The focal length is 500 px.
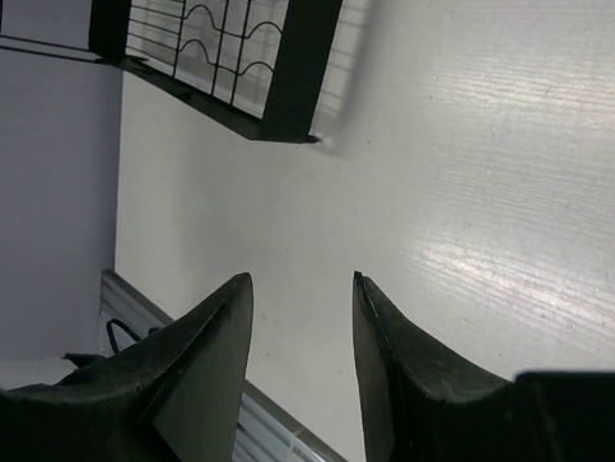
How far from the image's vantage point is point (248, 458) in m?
0.559

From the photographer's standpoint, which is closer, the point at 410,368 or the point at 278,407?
the point at 410,368

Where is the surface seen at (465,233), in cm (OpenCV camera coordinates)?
(11.0, 0.2, 34.5)

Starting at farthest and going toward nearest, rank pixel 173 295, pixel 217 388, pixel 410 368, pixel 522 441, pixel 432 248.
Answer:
1. pixel 173 295
2. pixel 432 248
3. pixel 217 388
4. pixel 410 368
5. pixel 522 441

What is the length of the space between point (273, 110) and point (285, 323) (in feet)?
0.715

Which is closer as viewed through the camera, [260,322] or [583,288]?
[583,288]

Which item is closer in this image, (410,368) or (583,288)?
(410,368)

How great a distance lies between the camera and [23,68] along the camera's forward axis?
2.278 feet

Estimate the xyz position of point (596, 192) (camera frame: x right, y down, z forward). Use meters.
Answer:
(0.165, -0.022, 0.280)

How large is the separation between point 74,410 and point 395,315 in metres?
0.075

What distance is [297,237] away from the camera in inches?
18.82

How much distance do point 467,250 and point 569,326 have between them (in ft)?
0.262

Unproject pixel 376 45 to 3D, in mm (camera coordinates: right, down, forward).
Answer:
(54, -147, 390)

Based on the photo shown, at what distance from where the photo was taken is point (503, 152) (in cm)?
31.9

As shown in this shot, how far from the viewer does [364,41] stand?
1.308 feet

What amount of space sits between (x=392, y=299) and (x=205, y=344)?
0.317 m

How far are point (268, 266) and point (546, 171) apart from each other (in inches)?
11.54

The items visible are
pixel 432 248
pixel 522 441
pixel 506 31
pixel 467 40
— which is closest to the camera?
pixel 522 441

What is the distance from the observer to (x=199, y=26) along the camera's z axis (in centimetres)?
53.8

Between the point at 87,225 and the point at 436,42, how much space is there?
0.654 m

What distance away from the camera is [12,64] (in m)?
0.684

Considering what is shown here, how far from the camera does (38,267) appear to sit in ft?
2.562

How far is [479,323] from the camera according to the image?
341mm
